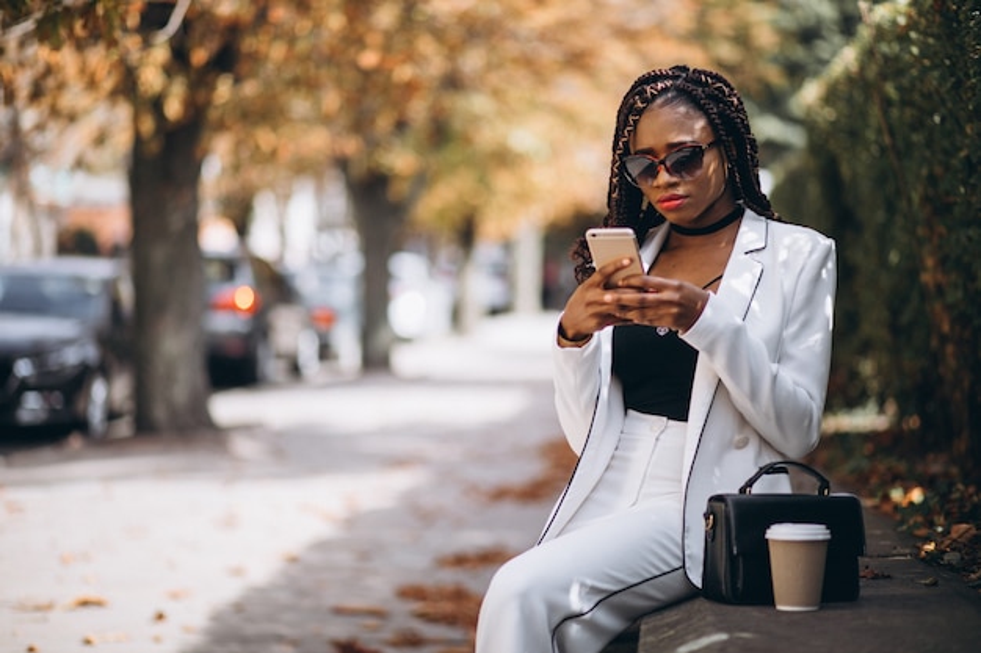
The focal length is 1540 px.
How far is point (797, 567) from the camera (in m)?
3.43
